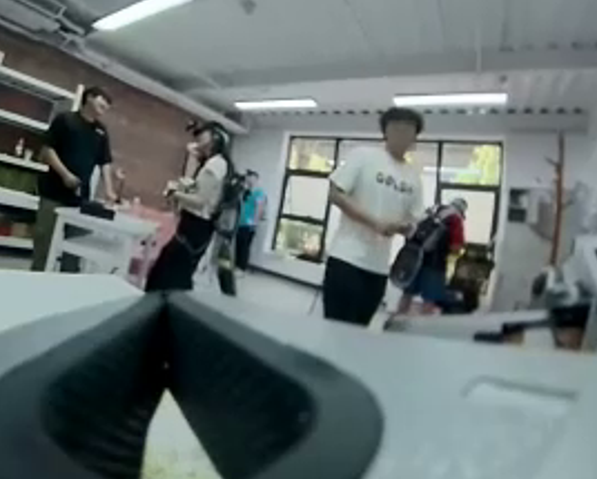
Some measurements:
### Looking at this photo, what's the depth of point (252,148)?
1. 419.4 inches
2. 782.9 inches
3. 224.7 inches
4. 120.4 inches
3

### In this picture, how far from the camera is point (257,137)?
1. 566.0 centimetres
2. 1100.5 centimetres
1

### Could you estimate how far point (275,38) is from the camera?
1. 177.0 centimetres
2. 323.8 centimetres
2

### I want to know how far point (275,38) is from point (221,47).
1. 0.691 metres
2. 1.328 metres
1

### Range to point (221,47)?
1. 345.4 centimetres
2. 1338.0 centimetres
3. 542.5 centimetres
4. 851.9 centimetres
1

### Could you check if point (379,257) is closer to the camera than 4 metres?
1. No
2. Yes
2

